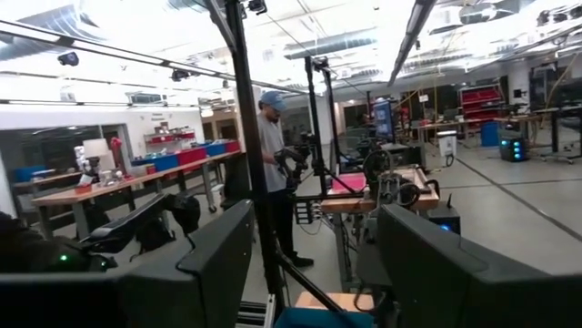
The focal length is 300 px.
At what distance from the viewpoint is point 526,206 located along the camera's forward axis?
11.413 feet

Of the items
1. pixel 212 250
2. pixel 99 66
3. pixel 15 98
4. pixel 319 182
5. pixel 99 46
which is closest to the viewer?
pixel 212 250

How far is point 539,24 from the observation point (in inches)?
189.67

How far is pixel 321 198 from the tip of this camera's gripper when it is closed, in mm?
2143

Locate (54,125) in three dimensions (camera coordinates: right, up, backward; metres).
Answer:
(-3.514, 0.542, -4.366)

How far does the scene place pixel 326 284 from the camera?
8.373 feet

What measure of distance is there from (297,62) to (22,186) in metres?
4.360

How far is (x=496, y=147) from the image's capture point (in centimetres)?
566.3

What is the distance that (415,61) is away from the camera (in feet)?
17.033

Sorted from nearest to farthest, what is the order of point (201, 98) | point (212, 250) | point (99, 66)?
point (212, 250)
point (99, 66)
point (201, 98)

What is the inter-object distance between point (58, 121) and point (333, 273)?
4.545m

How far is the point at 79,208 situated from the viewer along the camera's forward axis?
321.2 centimetres

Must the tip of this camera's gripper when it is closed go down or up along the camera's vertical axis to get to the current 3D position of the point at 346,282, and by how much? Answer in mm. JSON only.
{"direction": "down", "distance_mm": 873}

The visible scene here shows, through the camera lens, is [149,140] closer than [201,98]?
Yes

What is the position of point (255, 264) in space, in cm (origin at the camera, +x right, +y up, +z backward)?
(-36.2, -107.6, -308.9)

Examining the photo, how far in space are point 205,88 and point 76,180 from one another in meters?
2.749

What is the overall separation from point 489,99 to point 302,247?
4.566m

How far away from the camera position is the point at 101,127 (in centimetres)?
478.7

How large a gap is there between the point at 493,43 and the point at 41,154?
7344 millimetres

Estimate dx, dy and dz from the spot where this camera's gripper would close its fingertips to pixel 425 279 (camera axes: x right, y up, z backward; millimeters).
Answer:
(24, -11, 35)

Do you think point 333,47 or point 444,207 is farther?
point 333,47

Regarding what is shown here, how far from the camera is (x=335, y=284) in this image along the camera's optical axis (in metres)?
2.529

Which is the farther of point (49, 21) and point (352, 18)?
point (352, 18)

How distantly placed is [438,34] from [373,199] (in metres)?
4.185

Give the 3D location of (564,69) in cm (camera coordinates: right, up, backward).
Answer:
(458.8, 153.2, -489.9)

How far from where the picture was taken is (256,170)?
81.8 centimetres

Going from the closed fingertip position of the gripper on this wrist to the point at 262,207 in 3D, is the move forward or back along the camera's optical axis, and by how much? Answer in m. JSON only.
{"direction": "forward", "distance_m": 0.720}
